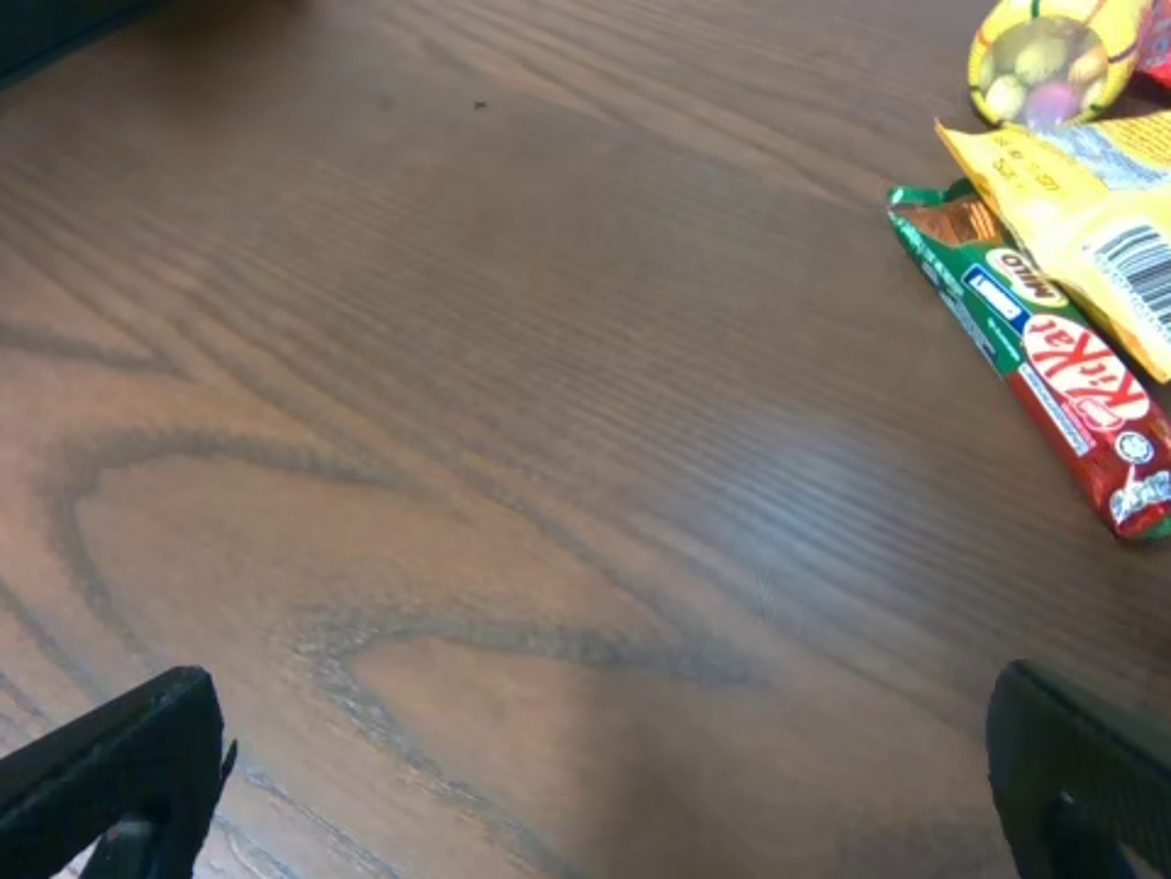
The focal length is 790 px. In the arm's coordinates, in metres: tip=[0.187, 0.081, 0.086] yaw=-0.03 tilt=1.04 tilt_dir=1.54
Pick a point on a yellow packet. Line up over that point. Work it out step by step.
Yellow packet: at (1162, 211)
Going straight down, the gripper lands at: (590, 846)
Error right in the image ~ 0.166 m
Error up in the image ~ 0.161 m
Image right, in the arm's axes = (cos(yaw), sin(yaw)) = (cos(-0.03), sin(-0.03)) = (1.000, -0.030)
Image up, in the arm's axes = (-sin(yaw), cos(yaw)) = (0.030, 1.000)
Move = error right * image right + error up * image up = 0.166 * (1.000, -0.030) + 0.161 * (0.030, 1.000) = (0.171, 0.156) m
Target = tip + move = (0.187, 0.081) + (0.171, 0.156) = (0.358, 0.237) m
Distance to move = sqrt(0.171**2 + 0.156**2) = 0.231 m
Lined up already (within 0.02 m)? 0.231 >= 0.02, so no
